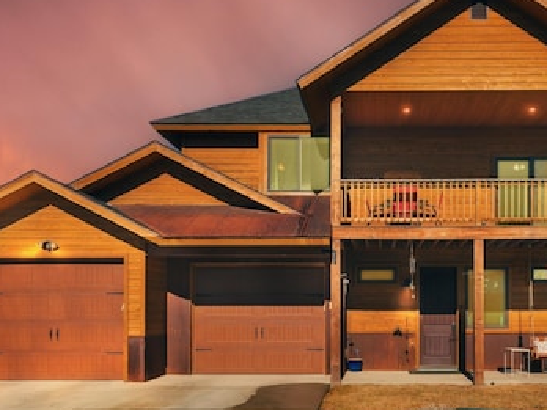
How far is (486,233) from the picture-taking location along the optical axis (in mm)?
13059

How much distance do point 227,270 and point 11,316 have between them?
5.60 m

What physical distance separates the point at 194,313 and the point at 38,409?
511 centimetres

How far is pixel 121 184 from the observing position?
16926mm

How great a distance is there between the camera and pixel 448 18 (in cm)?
1407

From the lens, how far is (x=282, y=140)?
17317mm

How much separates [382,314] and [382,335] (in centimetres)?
58

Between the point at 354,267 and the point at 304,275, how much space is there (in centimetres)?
151

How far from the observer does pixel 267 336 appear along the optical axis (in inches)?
610

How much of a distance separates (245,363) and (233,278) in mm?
2349

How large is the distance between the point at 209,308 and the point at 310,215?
380 centimetres

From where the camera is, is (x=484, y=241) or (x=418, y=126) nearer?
(x=484, y=241)

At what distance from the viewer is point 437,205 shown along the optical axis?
14.5 m

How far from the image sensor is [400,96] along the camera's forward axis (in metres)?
14.3

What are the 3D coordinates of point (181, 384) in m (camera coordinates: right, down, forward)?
(-2.22, 4.40, 13.95)

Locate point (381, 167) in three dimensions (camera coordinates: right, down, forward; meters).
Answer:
(3.17, -1.10, 16.42)

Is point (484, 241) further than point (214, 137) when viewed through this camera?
No

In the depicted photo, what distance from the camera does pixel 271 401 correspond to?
11.5 m

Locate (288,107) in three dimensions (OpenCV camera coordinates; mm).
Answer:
(522, -3088, 18361)

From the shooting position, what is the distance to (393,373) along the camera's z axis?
1504 centimetres

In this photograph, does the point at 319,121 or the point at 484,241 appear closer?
the point at 484,241
